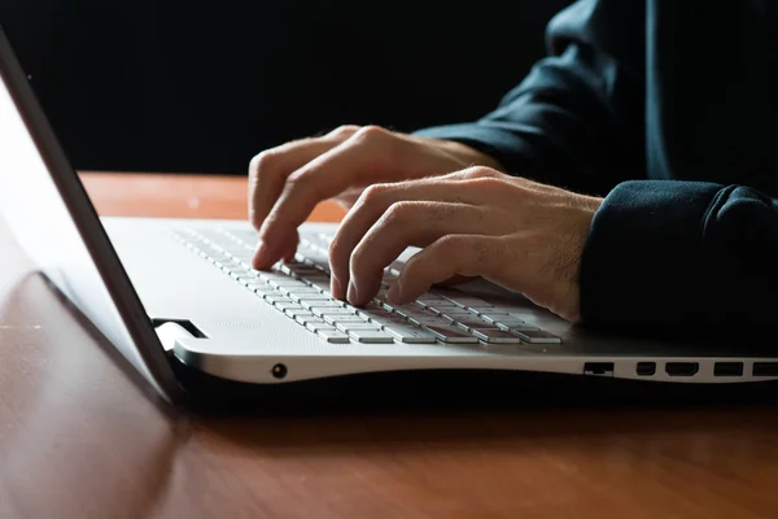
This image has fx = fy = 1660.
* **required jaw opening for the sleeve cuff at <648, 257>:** 2.9 in.
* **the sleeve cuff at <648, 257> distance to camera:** 30.7 in.
